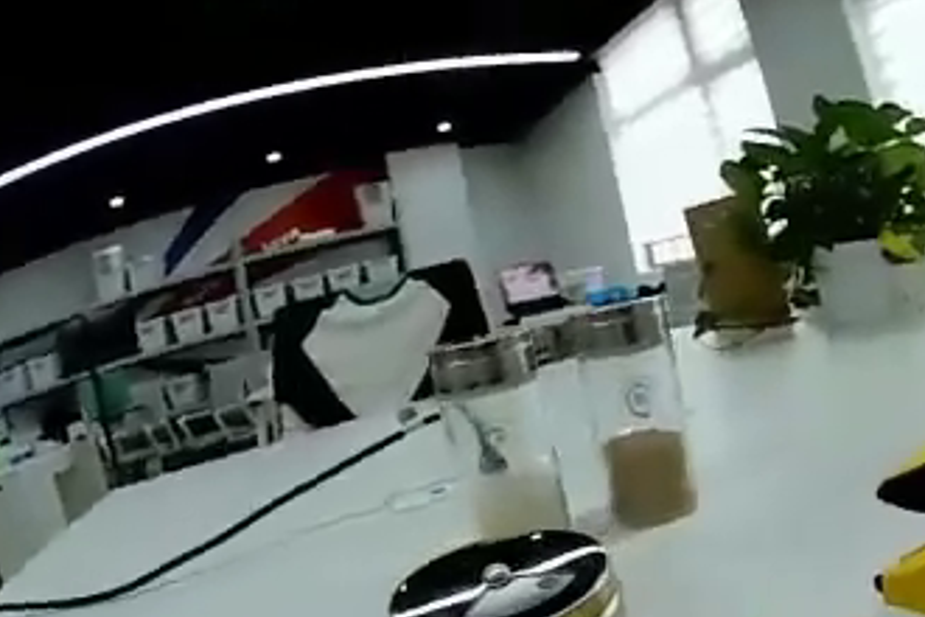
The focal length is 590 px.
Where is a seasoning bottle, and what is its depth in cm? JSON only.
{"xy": [626, 374], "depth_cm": 31.0}
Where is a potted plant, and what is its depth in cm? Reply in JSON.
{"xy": [833, 197], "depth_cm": 76.7}
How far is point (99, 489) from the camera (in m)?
3.173
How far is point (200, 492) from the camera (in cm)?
68.2
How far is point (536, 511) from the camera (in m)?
0.296
